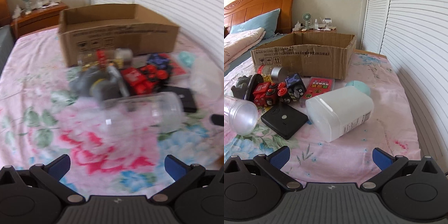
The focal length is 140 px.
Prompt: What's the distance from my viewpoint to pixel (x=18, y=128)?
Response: 189 millimetres

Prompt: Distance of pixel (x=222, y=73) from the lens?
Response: 298 millimetres

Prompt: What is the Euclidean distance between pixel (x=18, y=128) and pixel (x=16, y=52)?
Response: 274 millimetres

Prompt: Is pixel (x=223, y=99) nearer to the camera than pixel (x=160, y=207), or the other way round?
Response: pixel (x=160, y=207)

